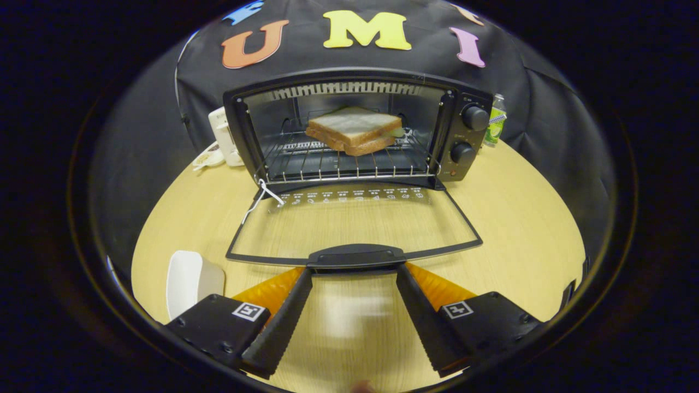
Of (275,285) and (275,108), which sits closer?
(275,285)

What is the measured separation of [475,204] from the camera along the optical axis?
231 millimetres

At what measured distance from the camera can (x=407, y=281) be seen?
0.111 m

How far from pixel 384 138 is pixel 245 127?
0.614 ft

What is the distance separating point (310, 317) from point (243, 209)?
0.669 feet

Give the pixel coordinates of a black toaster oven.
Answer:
[457, 131]

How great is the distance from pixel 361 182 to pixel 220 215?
0.768 ft

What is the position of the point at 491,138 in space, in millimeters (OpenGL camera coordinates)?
(385, 197, -347)

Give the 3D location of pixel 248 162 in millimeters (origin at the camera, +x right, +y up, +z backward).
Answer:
(-147, 58, -207)

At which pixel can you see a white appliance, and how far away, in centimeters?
(221, 136), 24.0 centimeters

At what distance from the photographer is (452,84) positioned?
12.9 centimetres

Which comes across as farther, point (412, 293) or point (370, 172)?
point (370, 172)

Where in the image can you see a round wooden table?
(513, 219)

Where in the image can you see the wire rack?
(338,158)

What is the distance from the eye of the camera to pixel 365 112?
0.799ft

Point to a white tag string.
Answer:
(273, 195)

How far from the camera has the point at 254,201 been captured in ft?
0.767

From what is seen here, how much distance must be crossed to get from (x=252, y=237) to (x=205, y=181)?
0.262 m

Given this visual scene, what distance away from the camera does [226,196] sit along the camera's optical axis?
259mm

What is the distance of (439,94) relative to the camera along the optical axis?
0.501 ft

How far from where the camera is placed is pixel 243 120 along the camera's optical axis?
159 mm

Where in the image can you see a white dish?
(191, 281)

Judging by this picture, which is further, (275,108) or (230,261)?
(275,108)
